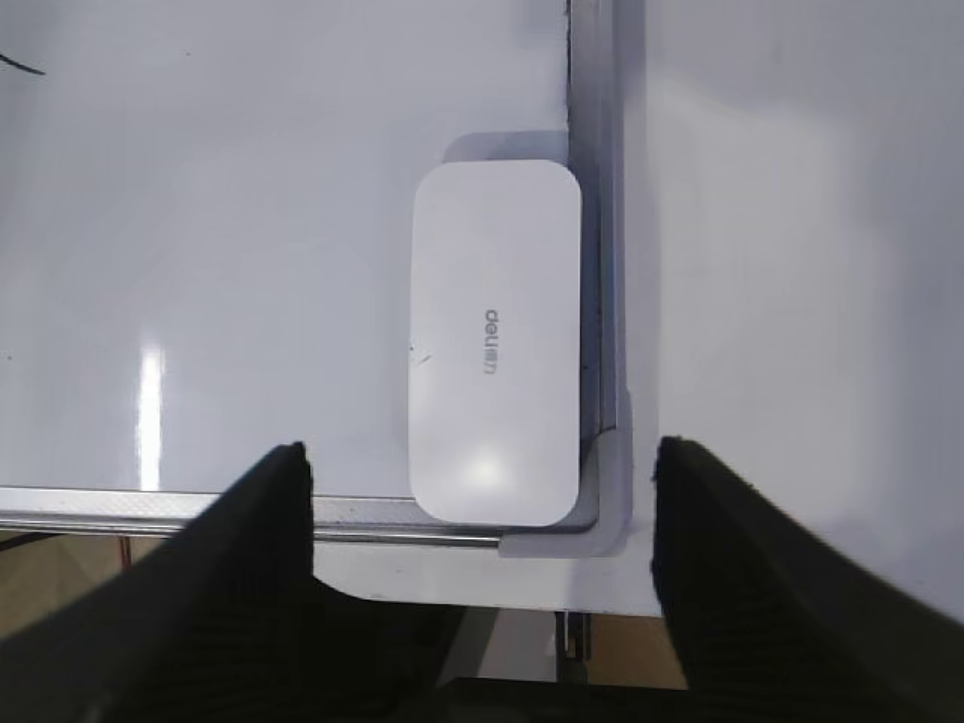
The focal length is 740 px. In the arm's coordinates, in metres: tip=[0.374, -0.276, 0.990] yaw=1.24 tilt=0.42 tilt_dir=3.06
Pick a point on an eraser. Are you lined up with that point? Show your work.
Eraser: pixel (496, 339)
Going straight down, the gripper lands at: (514, 399)
Offset right in the image ~ -0.006 m
Offset up in the image ~ 0.021 m
Image right, in the arm's axes = (cos(yaw), sin(yaw)) = (cos(1.24), sin(1.24)) = (0.325, 0.946)
Image up, in the arm's axes = (-sin(yaw), cos(yaw)) = (-0.946, 0.325)
Move = offset right * image right + offset up * image up = -0.006 * (0.325, 0.946) + 0.021 * (-0.946, 0.325) = (-0.022, 0.001) m
Goal = tip + move = (0.374, -0.276) + (-0.022, 0.001) = (0.352, -0.275) m
Distance to move = sqrt((-0.022)**2 + 0.001**2) = 0.022 m
Lined up (within 0.02 m)? 0.022 >= 0.02, so no
